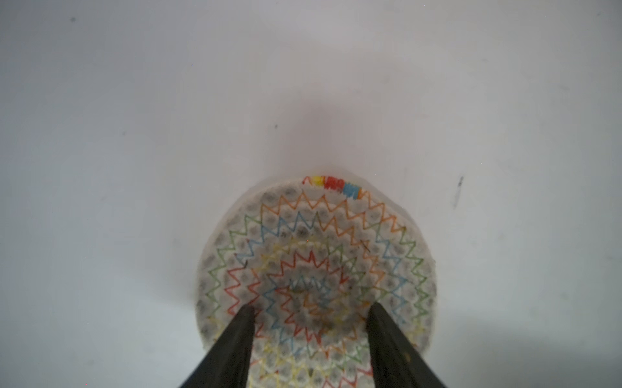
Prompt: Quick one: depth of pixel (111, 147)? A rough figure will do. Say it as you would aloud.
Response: ninety-two millimetres

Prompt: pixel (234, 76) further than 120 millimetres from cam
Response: no

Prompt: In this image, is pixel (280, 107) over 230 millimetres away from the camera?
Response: no

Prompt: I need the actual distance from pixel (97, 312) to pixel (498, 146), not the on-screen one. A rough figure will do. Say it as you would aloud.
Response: one hundred eighty-four millimetres

